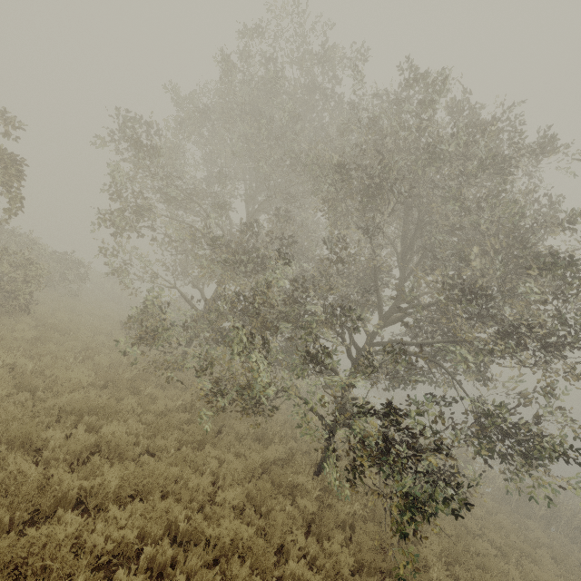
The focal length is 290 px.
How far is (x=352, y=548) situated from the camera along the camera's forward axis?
21.5 feet

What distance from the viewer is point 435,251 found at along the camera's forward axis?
9.38 m

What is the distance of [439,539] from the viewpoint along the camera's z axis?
8359 millimetres

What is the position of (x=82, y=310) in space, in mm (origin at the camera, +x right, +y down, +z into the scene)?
(-11632, 1140, 16219)

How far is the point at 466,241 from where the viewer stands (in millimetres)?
7695

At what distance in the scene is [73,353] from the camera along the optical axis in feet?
34.3

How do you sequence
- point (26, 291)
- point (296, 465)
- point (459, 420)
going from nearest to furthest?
point (296, 465) < point (26, 291) < point (459, 420)

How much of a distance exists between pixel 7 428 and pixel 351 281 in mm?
10667

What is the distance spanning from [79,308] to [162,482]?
14433 mm

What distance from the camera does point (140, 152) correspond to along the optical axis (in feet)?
32.4

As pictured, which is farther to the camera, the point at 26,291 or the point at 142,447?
the point at 26,291

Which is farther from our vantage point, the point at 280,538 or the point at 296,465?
the point at 296,465

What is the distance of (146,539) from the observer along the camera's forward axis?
4.81m

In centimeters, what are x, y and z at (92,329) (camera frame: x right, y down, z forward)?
(-903, 176, 1322)

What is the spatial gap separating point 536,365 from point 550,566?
30.2 ft

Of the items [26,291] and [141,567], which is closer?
[141,567]

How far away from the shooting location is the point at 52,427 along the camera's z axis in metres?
6.58

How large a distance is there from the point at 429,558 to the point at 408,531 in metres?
0.89

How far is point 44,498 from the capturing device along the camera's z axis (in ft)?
14.1

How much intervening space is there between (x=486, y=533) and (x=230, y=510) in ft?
32.6

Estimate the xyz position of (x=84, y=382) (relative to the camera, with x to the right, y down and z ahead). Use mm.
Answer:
(-5812, 2604, 8211)

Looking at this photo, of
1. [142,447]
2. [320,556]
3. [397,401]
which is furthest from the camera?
[397,401]

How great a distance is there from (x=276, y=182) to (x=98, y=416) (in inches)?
494
